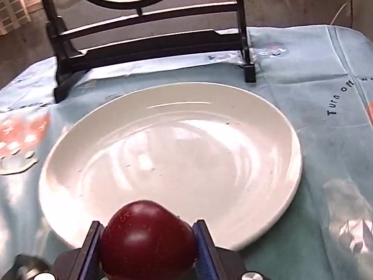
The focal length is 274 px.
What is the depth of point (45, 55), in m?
1.20
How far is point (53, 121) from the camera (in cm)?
40.9
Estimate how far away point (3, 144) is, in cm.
40.0
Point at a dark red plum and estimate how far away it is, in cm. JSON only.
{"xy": [147, 247], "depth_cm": 9.6}
